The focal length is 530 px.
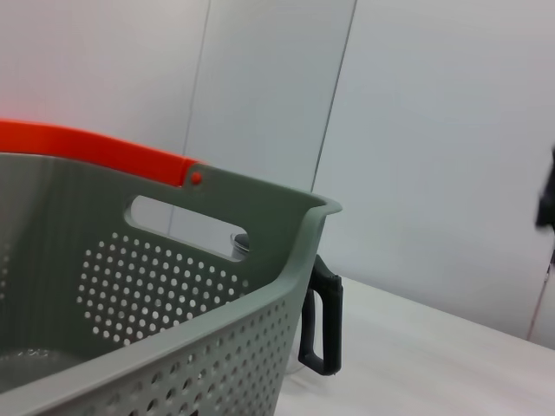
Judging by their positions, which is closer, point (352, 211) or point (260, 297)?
point (260, 297)

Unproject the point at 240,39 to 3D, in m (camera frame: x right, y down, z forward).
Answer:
(-0.039, -0.212, 0.652)

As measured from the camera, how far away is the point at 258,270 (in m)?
0.38

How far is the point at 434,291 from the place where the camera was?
2.882 ft

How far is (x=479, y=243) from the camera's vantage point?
839 millimetres

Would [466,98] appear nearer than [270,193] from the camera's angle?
No

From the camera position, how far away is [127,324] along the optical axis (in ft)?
1.39

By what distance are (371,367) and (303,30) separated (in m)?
0.49

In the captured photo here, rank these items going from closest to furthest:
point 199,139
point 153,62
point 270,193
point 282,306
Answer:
point 282,306
point 270,193
point 153,62
point 199,139

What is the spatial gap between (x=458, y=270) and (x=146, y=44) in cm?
60.3

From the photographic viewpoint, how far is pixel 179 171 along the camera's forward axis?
0.40 m

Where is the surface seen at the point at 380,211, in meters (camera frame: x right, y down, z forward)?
(0.185, -0.001, 0.902)

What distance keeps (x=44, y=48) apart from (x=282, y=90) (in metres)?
0.41

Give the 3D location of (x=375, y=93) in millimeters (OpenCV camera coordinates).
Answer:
(172, -198, 884)

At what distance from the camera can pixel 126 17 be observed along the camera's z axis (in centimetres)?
47.8

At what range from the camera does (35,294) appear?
1.409 feet

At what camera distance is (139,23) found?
49.4 centimetres

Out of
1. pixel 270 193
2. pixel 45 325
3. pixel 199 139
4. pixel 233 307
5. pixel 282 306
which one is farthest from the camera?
pixel 199 139

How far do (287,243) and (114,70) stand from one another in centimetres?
24.3

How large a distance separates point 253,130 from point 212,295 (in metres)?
0.38

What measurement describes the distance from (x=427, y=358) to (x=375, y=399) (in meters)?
0.16

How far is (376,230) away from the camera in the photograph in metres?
0.91

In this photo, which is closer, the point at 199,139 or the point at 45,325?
the point at 45,325
